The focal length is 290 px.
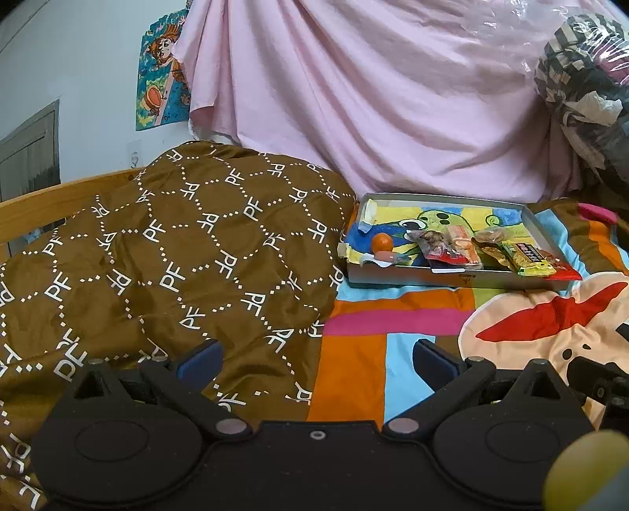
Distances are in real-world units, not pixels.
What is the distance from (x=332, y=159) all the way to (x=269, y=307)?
14.77 inches

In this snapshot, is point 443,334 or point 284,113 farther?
point 284,113

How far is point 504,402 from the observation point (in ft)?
0.198

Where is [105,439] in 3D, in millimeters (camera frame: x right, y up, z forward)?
(-47, -37, 44)

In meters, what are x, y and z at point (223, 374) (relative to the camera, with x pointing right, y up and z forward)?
(-0.089, -0.097, 0.255)

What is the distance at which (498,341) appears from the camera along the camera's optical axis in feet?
1.053

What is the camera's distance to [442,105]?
1.781 feet

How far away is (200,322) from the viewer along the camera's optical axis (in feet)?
0.959

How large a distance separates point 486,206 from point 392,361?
1.421 ft

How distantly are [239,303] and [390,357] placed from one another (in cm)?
18.4

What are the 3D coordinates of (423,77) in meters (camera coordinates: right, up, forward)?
(0.236, 0.435, 0.526)

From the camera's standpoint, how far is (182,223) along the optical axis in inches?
14.71

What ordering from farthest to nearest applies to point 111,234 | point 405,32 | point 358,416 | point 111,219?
point 405,32
point 111,219
point 111,234
point 358,416

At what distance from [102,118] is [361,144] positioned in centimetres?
85.4

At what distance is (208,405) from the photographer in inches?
2.65

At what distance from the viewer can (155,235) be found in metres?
0.341

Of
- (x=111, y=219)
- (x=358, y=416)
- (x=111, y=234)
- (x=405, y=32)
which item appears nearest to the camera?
(x=358, y=416)

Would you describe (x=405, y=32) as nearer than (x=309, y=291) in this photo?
No

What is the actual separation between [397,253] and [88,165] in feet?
3.421

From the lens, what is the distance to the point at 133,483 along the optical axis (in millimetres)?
35

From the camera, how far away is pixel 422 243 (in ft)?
1.377

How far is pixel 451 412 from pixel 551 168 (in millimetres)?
777

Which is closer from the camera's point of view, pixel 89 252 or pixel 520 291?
pixel 89 252
